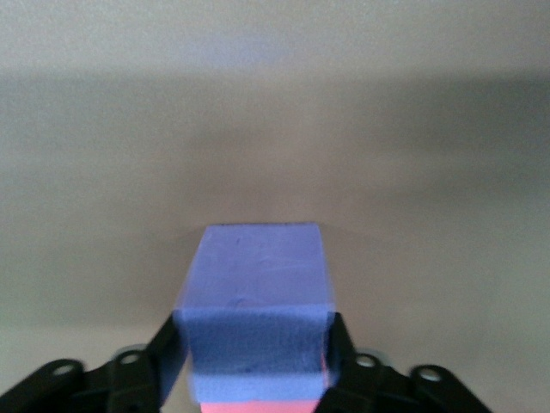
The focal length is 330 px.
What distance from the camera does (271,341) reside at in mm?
128

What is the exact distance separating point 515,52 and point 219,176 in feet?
0.45

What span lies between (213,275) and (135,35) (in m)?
0.10

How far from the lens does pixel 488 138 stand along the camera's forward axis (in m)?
0.15

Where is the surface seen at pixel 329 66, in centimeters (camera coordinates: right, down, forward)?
(2.2, -6.0, 13.8)

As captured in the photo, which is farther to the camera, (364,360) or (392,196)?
(392,196)

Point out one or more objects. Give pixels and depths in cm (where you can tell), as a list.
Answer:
- red block (259, 406)
- purple block (257, 284): 13.4 cm

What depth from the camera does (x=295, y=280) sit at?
5.39 inches

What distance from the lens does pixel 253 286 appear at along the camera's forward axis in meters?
0.13

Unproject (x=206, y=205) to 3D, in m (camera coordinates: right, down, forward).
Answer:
(-0.036, -0.003, 0.168)

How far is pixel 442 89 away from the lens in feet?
0.47

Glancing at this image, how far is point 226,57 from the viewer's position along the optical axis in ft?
0.45

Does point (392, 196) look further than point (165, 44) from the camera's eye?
Yes

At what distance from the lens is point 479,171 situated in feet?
0.53

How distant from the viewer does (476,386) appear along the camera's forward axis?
23.6 centimetres

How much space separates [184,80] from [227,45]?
0.02m

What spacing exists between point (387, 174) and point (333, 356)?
8.7cm
